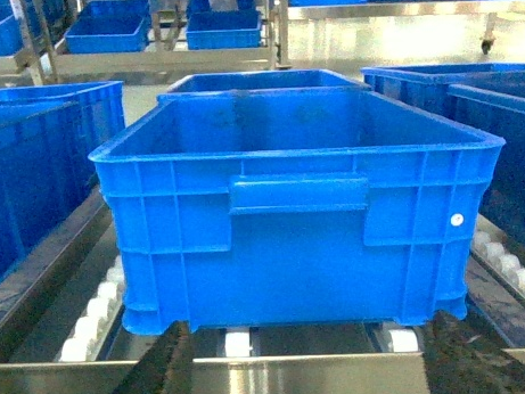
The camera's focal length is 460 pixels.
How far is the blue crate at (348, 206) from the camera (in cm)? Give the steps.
Actual size ≈ 29.2 cm
Endpoints: (114, 215), (478, 202)
Size in pixels = √((478 − 114)² + (215 − 202)²) = 364 px
Distance = focal length × actual size ÷ size in pixels = 460 × 29.2 ÷ 364 = 36.9 cm
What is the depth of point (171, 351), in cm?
8.8
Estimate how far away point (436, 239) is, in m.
0.376
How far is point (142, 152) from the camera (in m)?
0.482
